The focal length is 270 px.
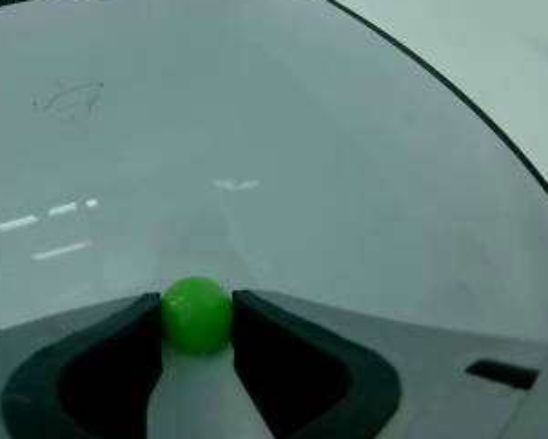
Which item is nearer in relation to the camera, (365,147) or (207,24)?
(365,147)

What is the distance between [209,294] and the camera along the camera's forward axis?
110 mm

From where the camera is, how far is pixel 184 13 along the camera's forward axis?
0.242 meters

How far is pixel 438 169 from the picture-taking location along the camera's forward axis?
0.225m

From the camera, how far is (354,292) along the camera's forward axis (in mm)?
143

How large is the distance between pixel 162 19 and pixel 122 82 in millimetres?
131

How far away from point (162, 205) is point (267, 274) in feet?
0.200

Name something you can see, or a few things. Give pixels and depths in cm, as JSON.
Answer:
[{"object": "whiteboard", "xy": [156, 118], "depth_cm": 15.4}, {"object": "magnet", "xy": [195, 314], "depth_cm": 10.7}]

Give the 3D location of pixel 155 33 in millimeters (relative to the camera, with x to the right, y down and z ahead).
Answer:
(-106, -177, 204)

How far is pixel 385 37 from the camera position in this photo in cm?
38.1

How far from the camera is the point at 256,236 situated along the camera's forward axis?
13.9 centimetres

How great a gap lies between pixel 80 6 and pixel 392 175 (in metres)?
0.365

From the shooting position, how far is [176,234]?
124 mm

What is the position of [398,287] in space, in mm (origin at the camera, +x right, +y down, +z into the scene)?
(68, 38, 153)

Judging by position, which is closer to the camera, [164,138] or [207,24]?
[164,138]

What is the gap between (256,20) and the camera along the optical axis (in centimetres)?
27.8

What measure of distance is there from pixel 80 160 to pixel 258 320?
12.1 cm

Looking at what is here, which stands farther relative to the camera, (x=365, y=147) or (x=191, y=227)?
(x=365, y=147)
